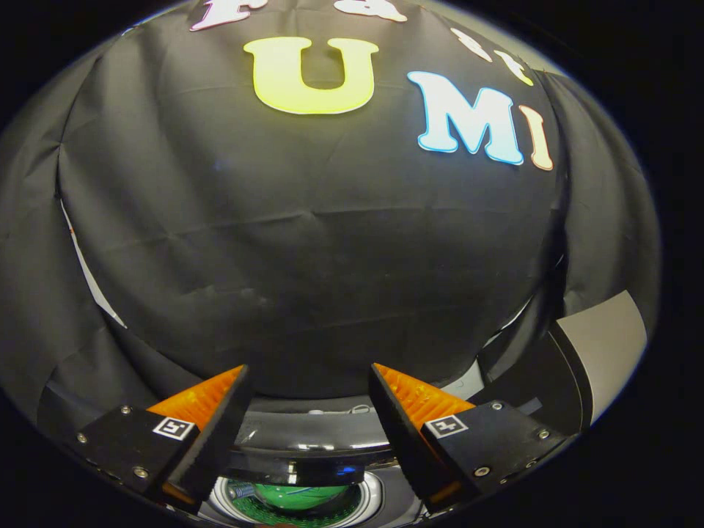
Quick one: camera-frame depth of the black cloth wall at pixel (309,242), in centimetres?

Around 55.9 cm

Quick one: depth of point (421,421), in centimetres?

Around 8.2 cm

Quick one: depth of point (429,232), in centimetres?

Around 61.5 cm

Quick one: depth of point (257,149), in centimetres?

Around 42.7 cm

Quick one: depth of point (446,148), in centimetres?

Around 51.9 cm

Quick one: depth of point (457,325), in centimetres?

Around 79.7 cm

